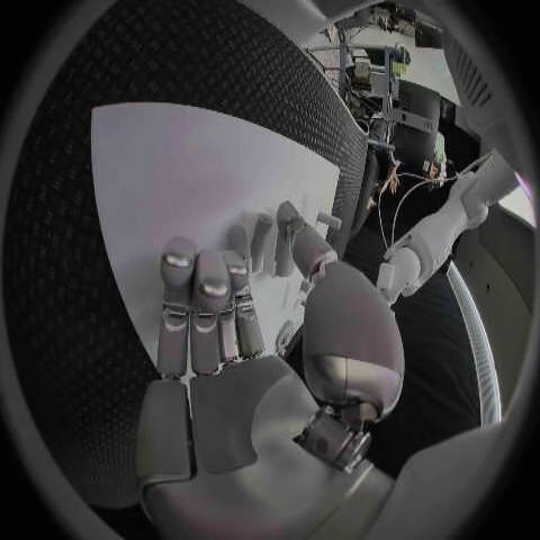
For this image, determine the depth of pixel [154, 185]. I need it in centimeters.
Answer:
Roughly 7.3 centimeters.
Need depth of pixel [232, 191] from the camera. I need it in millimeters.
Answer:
Roughly 120 millimeters.
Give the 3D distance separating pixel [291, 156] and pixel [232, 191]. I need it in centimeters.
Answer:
Roughly 9.0 centimeters.
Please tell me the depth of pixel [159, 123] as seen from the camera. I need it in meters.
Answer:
Roughly 0.060 meters.
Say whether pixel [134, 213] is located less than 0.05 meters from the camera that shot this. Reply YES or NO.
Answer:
NO.
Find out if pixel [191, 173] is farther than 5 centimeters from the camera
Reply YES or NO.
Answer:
YES.
